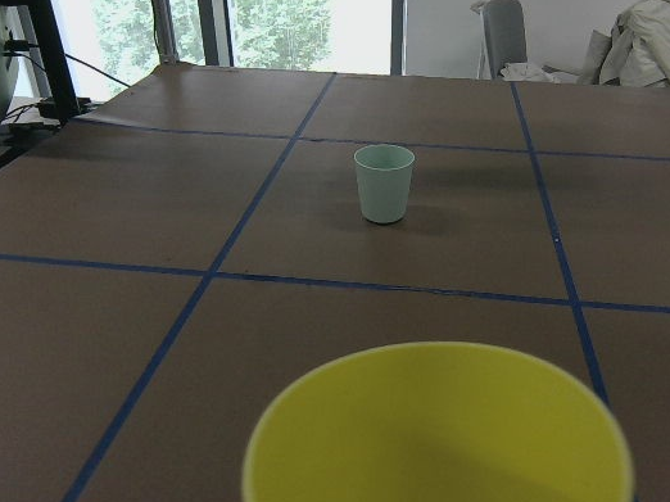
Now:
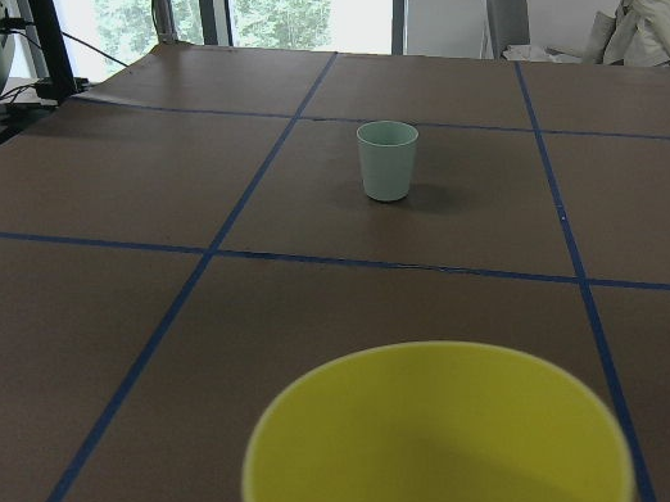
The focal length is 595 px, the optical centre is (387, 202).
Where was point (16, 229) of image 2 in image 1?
[19, 251]
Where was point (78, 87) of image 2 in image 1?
[81, 108]
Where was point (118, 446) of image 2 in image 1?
[119, 468]
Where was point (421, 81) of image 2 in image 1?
[418, 102]
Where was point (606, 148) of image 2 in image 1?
[600, 169]
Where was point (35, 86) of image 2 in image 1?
[38, 106]
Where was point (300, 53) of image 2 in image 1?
[300, 73]
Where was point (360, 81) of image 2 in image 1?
[358, 102]
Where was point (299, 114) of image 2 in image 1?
[298, 135]
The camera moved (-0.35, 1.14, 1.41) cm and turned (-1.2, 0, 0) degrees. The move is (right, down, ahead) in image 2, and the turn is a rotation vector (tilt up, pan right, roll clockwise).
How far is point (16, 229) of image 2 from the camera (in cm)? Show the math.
In image 1: (19, 251)
Lens distortion: small
Corrected for the turn = (19, 251) rotated by (1.2, 0, 0) degrees = (20, 238)
Shift in y = 238 - 229 = 9 px, too small to triangulate
Depth ≈ 67.9 cm
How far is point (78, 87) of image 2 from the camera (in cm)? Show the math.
In image 1: (81, 108)
Lens distortion: small
Corrected for the turn = (81, 108) rotated by (1.2, 0, 0) degrees = (80, 95)
Shift in y = 95 - 87 = 8 px, too small to triangulate
Depth ≈ 120.9 cm
